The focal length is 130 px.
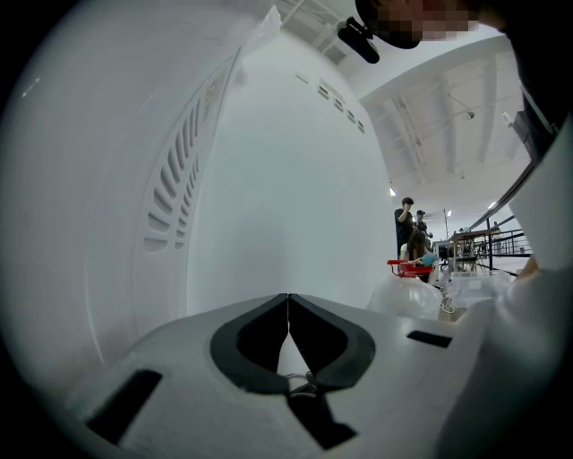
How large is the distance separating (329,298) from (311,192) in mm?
326

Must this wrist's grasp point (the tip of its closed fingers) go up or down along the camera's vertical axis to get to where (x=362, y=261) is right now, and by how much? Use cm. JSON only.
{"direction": "down", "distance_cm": 8.6}

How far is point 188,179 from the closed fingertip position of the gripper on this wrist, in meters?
0.17

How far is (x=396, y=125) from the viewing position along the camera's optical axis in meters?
2.31

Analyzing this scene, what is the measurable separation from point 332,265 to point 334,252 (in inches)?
1.69

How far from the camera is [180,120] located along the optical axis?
0.205 feet

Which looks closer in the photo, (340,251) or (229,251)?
(229,251)

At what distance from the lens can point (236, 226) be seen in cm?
25.8

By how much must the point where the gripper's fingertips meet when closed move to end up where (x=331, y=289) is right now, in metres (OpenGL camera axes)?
(0.129, -0.136, -0.274)

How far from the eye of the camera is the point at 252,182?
290mm

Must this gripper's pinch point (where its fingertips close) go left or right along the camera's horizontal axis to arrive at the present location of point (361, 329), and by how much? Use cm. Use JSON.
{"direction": "right", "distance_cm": 3.0}

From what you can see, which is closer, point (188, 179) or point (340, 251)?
point (188, 179)

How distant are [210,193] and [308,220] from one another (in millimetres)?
248

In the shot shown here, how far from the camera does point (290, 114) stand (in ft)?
1.30

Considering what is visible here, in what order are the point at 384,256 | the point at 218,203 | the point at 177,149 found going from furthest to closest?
the point at 384,256
the point at 218,203
the point at 177,149

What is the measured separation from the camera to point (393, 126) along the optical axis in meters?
2.37

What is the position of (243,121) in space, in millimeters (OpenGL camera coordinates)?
(-114, 280, -293)

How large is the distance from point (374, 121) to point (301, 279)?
12.957ft

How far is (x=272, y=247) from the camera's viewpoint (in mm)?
296

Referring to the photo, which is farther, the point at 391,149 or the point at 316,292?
the point at 391,149

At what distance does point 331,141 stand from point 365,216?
372 millimetres

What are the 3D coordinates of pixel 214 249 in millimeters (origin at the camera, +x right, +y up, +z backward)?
(-134, -40, -229)

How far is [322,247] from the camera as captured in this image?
0.38m

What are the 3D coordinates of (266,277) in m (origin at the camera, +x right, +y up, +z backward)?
(-0.045, -0.107, -0.277)

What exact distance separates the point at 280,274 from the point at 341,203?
0.34 meters

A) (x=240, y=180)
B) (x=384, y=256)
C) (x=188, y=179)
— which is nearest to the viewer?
(x=188, y=179)

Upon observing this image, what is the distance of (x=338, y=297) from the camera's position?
39.9 centimetres
